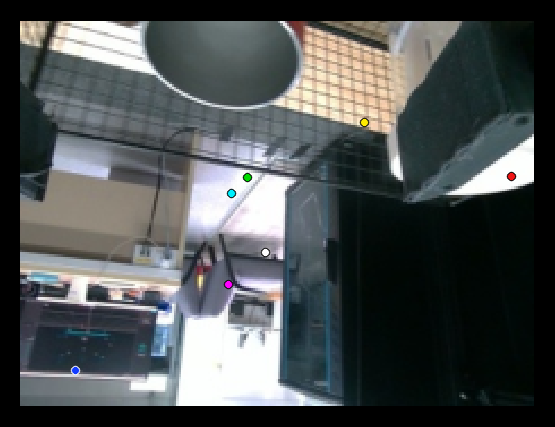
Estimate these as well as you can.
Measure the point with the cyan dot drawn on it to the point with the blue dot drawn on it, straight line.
Estimated: 1.35 m.
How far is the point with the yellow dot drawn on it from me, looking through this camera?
0.47 m or so.
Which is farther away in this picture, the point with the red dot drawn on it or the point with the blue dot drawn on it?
The point with the blue dot drawn on it is the farther one.
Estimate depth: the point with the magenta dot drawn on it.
It's 3.33 m away.
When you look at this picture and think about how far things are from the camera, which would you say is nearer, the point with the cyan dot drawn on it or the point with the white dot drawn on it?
Should be the point with the cyan dot drawn on it.
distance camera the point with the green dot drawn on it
Somewhere near 2.14 m.
